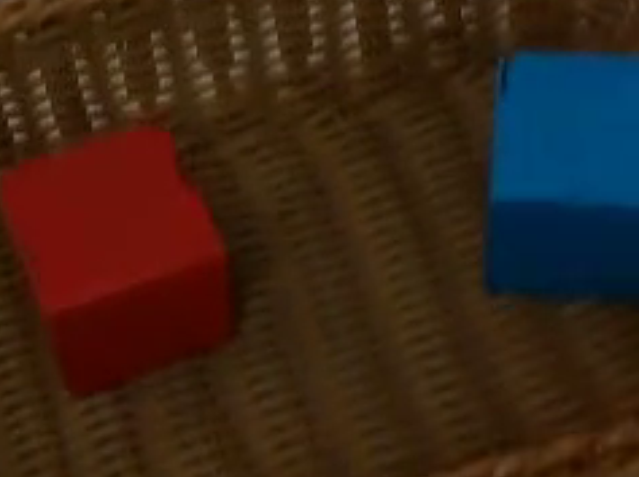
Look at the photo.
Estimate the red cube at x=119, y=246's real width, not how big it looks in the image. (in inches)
The true width of the red cube at x=119, y=246 is 2.0 in.

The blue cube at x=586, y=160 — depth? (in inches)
The blue cube at x=586, y=160 is at a depth of 16.9 in.

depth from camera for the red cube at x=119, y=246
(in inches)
The distance from the camera to the red cube at x=119, y=246 is 16.8 in.

